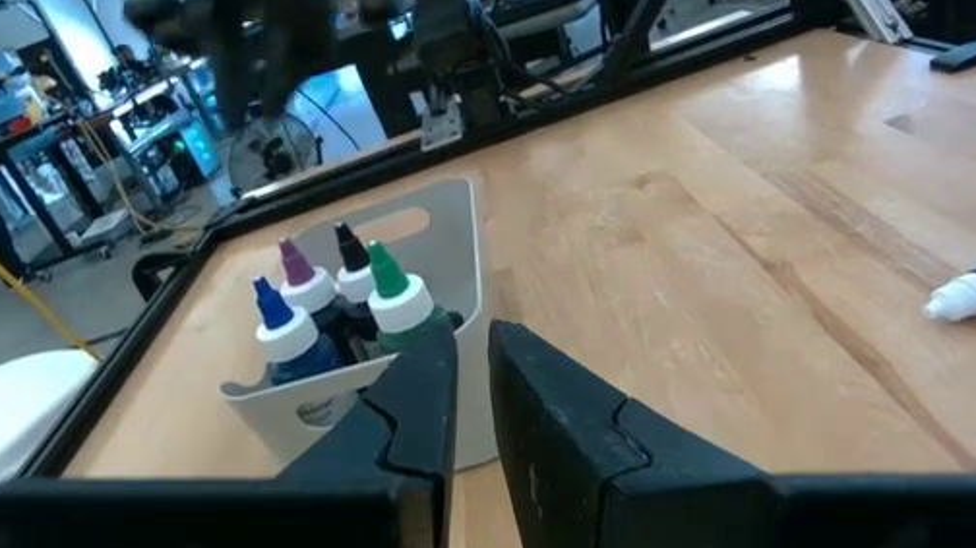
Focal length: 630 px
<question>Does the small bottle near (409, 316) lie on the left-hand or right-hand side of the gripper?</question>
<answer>Left for the small bottle near (409, 316).</answer>
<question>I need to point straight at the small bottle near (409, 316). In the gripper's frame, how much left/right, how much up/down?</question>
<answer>Move the gripper 0.4 inches to the left and 2.9 inches down.</answer>
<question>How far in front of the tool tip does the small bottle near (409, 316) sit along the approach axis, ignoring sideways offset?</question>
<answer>The small bottle near (409, 316): 5.8 inches.</answer>
